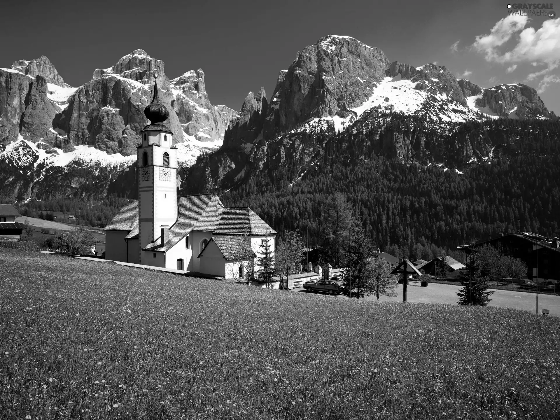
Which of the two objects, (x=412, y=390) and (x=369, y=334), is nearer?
(x=412, y=390)

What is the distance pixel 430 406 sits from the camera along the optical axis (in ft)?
19.0

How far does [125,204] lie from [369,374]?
161 ft

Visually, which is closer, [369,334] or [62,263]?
[369,334]

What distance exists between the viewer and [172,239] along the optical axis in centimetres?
3862

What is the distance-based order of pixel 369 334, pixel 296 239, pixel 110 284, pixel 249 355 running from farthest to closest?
pixel 296 239 → pixel 110 284 → pixel 369 334 → pixel 249 355

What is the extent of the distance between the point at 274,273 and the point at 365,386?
98.4 ft

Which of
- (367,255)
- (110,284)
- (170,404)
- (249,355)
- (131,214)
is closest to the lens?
(170,404)

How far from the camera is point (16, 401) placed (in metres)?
4.62

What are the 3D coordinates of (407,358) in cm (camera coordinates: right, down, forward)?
(319, 370, 841)

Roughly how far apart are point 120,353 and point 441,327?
1098 cm

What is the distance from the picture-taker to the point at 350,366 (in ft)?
24.5

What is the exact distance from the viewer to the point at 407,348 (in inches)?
363

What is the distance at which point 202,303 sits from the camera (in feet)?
47.0

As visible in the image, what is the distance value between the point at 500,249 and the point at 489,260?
2232 cm

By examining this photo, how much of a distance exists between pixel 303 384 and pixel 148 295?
10.7 meters

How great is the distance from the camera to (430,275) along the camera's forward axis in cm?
7525

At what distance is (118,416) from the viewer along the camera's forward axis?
4.67m

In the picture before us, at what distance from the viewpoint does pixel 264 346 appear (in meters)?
8.45

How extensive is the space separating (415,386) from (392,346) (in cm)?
285

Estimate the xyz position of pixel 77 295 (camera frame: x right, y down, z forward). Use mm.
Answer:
(-7506, 3178, 12461)

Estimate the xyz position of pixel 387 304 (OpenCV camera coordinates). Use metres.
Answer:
(6.46, 5.68, 20.28)

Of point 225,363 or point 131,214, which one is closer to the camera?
point 225,363
